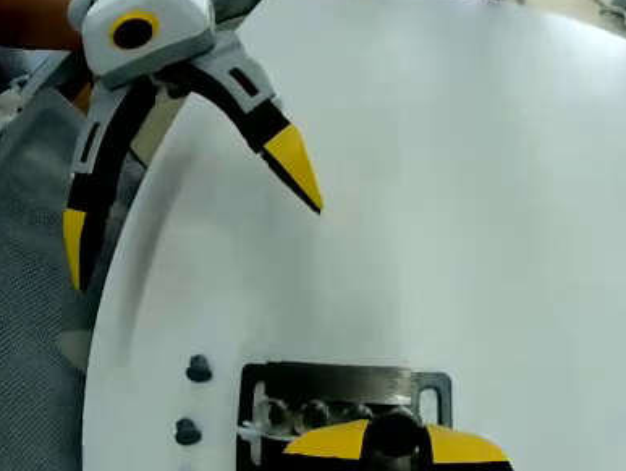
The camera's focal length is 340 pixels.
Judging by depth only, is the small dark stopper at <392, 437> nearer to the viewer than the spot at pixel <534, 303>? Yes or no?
Yes
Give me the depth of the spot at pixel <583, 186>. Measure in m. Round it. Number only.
0.25
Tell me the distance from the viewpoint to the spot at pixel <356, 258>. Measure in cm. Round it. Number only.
25
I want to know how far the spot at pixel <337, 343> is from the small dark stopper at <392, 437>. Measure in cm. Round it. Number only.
12
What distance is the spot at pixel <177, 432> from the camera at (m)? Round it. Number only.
0.20
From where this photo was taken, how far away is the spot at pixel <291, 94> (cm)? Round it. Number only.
36
